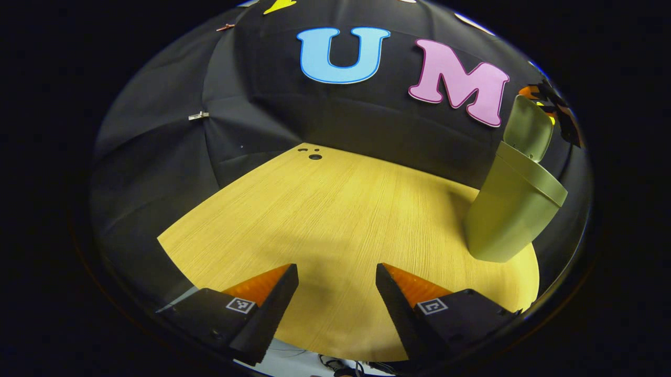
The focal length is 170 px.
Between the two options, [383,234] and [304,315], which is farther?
[383,234]

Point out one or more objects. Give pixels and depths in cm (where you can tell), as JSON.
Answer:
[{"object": "wooden table", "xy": [335, 209], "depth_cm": 40.4}, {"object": "green garbage bin", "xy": [511, 209]}]

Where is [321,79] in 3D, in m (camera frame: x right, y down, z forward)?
(-0.051, -0.460, 0.465)

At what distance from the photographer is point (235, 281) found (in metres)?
0.207

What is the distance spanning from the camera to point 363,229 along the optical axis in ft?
1.170

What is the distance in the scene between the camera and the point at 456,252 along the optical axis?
0.300 meters

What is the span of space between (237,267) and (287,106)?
659 millimetres

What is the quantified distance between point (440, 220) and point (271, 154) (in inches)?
29.26

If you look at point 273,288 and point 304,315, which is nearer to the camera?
point 273,288

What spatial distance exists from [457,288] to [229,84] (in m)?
1.060

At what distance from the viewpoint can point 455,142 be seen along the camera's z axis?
18.22 inches

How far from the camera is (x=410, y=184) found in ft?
1.814

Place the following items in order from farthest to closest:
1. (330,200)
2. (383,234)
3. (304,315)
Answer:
1. (330,200)
2. (383,234)
3. (304,315)

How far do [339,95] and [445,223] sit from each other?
58.1 cm

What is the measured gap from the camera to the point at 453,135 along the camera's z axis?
451 mm

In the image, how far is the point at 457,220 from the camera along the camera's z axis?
397 mm

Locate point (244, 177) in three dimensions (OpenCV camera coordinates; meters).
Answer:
(-0.299, -0.057, 0.486)

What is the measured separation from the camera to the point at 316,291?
0.223 metres
